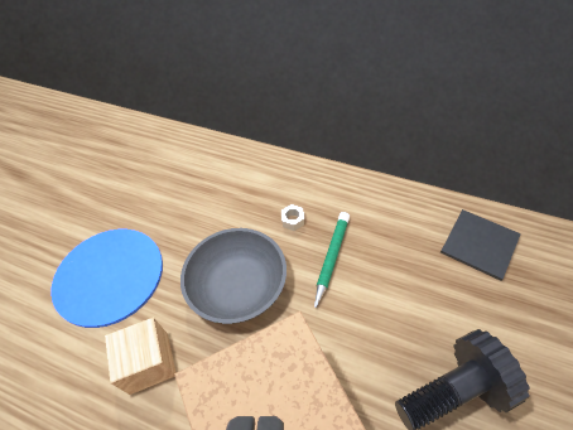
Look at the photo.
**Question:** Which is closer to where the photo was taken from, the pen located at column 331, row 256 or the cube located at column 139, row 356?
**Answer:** cube

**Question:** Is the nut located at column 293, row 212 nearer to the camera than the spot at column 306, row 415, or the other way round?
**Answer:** spot at column 306, row 415

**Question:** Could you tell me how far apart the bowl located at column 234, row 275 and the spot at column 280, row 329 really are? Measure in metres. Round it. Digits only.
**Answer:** 0.11

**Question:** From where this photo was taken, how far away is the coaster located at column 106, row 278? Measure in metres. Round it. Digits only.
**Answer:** 0.33

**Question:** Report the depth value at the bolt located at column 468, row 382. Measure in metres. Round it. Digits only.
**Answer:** 0.24

